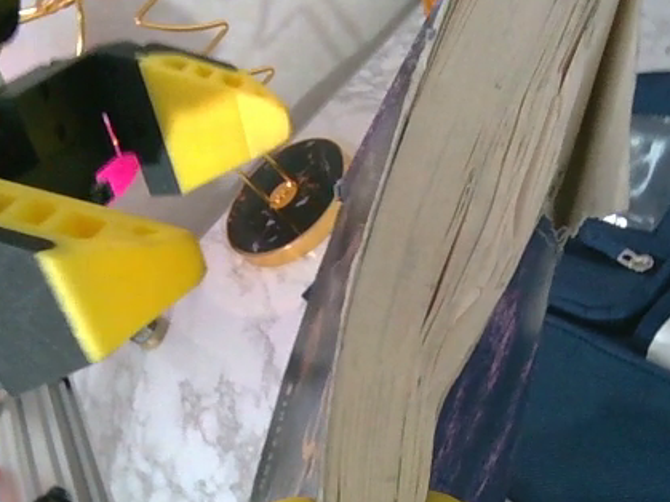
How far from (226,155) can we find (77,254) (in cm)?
12.3

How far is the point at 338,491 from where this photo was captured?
0.221ft

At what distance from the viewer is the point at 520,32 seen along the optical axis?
7.4cm

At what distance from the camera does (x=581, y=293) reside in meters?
0.358

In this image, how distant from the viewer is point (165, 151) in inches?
10.62

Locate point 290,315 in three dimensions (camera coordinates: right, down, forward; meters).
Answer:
(-0.041, 0.060, 0.582)

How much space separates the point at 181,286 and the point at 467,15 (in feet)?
0.383

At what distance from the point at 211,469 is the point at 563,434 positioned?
32.2 cm

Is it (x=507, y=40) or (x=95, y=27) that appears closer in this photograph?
(x=507, y=40)

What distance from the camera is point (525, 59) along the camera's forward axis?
7.5 cm

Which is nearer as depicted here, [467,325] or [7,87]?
[467,325]

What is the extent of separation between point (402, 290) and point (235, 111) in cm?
19.9

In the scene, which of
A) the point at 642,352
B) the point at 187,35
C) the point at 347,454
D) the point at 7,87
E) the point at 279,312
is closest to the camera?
the point at 347,454

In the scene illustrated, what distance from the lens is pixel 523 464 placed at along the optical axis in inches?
12.44

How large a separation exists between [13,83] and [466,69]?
20.9 cm

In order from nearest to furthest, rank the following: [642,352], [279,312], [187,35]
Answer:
1. [642,352]
2. [279,312]
3. [187,35]

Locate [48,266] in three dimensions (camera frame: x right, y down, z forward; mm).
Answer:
(-67, 4, 148)

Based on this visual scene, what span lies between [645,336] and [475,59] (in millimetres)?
298

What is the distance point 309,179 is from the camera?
0.654 meters

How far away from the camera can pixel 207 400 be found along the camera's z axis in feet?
1.906

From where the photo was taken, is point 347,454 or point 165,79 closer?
point 347,454

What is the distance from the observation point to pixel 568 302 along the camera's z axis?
359mm

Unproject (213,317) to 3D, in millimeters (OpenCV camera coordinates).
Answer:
(-124, 68, 647)
